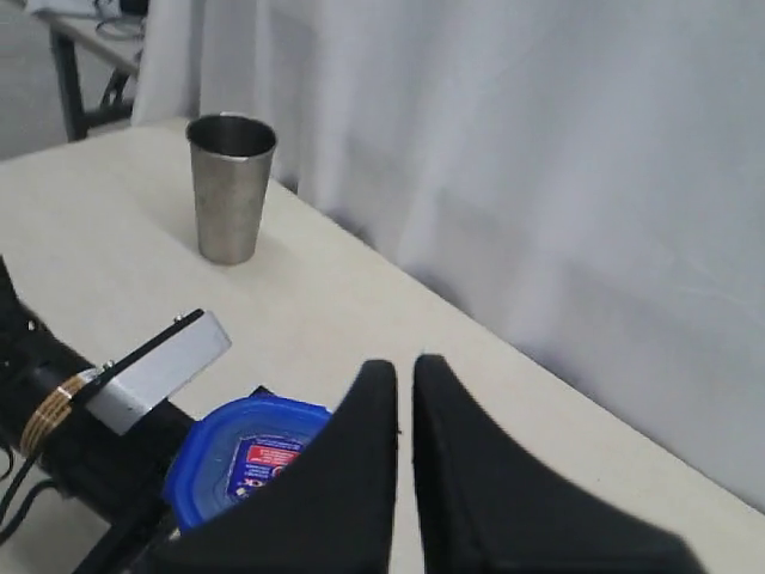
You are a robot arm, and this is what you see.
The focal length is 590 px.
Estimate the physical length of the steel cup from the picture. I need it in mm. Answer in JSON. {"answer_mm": 173}
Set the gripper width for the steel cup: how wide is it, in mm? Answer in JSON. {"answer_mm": 76}
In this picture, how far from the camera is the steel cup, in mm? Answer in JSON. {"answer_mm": 626}
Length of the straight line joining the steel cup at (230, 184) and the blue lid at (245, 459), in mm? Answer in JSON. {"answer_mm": 386}
